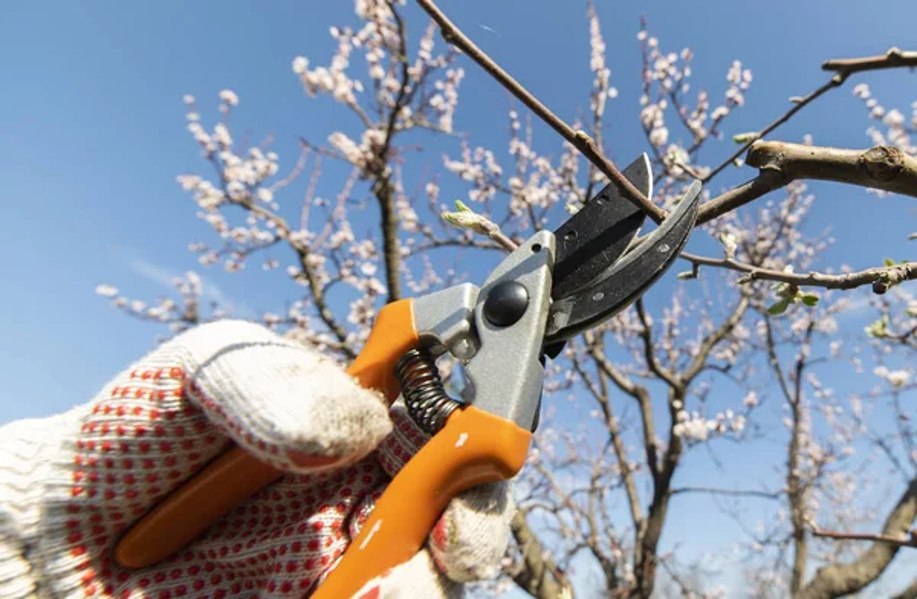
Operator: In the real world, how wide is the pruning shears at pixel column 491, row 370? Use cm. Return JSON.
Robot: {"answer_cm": 6}
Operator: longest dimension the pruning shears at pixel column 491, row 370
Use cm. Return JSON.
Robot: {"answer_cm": 20}
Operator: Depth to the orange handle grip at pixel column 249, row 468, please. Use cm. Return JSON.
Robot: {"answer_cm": 20}
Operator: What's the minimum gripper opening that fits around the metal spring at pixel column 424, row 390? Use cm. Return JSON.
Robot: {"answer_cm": 1}
